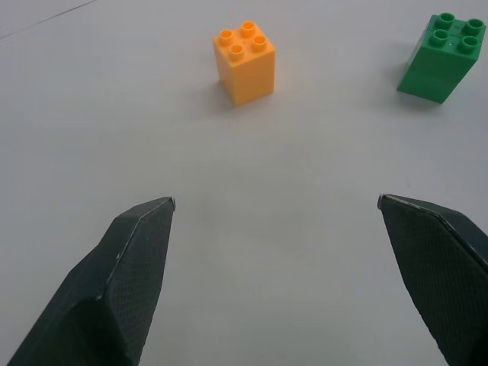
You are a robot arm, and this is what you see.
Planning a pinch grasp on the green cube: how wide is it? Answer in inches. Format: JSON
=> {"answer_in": 1.3}
